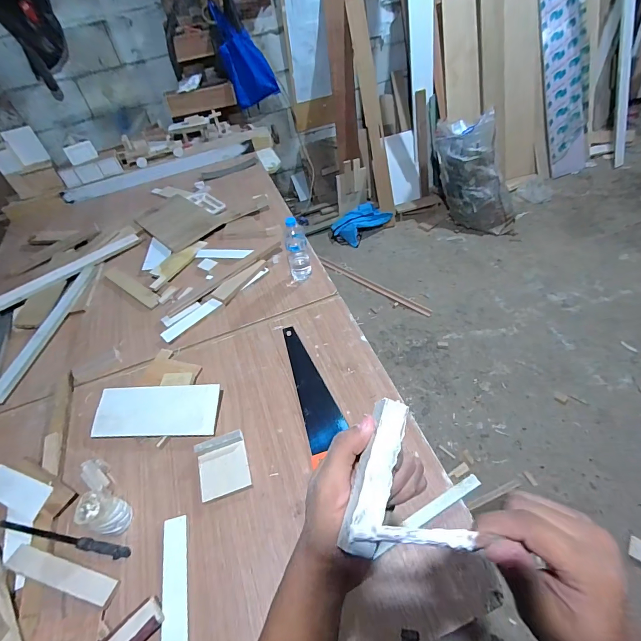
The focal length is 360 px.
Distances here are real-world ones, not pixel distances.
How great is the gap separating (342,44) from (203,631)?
2783 mm

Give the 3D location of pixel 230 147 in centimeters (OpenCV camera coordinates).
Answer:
(-46.6, -90.1, 185.4)

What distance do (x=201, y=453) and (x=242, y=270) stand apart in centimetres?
62.7

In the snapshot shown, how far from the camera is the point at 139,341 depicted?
1.066 metres

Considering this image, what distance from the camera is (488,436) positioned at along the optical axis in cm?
150.2

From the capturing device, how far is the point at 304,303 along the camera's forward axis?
1097mm

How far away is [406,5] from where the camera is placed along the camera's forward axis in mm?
2168

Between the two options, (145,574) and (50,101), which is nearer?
(145,574)

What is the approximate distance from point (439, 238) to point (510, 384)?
1.197 meters

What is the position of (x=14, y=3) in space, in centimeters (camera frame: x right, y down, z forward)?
(-137.6, -142.7, 160.7)

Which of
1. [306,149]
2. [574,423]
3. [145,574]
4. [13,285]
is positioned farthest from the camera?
[306,149]

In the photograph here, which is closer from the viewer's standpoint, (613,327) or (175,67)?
(613,327)

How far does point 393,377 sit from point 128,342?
1181mm

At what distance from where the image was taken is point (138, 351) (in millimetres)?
1040

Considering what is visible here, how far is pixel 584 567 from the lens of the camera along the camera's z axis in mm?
207

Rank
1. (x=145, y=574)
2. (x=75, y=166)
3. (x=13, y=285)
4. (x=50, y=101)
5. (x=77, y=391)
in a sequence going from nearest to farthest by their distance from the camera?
(x=145, y=574), (x=77, y=391), (x=13, y=285), (x=75, y=166), (x=50, y=101)

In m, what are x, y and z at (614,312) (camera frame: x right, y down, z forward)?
(1.491, -0.040, 1.810)

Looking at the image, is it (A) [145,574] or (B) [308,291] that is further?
(B) [308,291]

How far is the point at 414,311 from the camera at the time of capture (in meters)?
1.996

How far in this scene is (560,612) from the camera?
0.697 ft

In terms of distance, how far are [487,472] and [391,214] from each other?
1.768m

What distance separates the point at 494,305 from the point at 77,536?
1964 mm

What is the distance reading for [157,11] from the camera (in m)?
1.847
